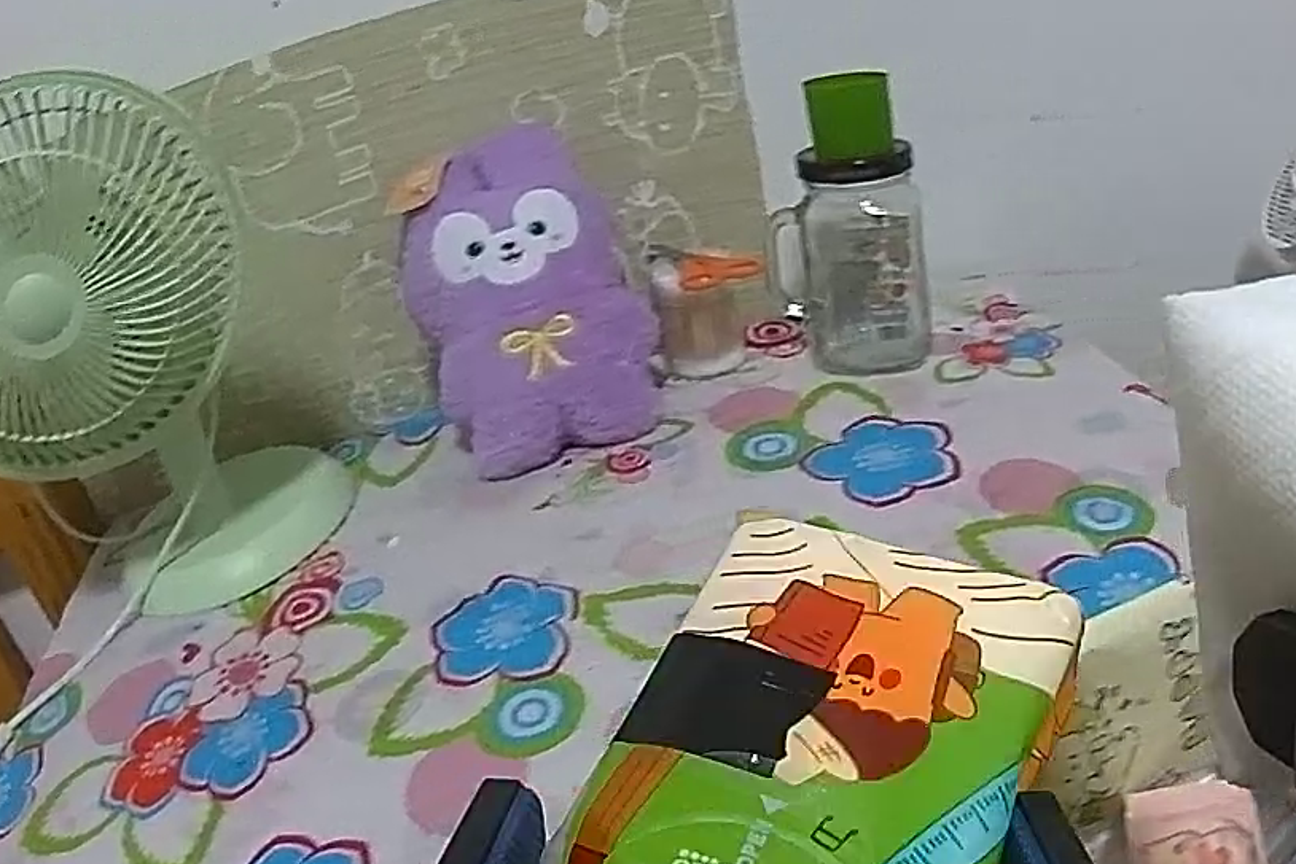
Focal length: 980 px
Q1. If this photo were rotated a full 360 degrees, would the green lid end up to the left or right of the purple plush toy?
A1. Right.

Q2. If you ran a tape measure from the lens to each object, which of the green desk fan or the purple plush toy would give the smaller reading?
A2. The green desk fan.

Q3. Would nudging the camera leftward bring the green desk fan closer to the middle of the view?
A3. Yes.

Q4. Turn the picture a quarter turn counterclockwise: would the purple plush toy be below or above the green desk fan?
A4. Above.

Q5. If the purple plush toy and the green desk fan were slid sideways until both sat on one line of sight from the camera, which would be hidden behind the other, the green desk fan or the purple plush toy?
A5. The purple plush toy.

Q6. After the wrist spins the camera 180 degrees about its viewing axis, where does the green lid appear, right or left?
A6. Left.

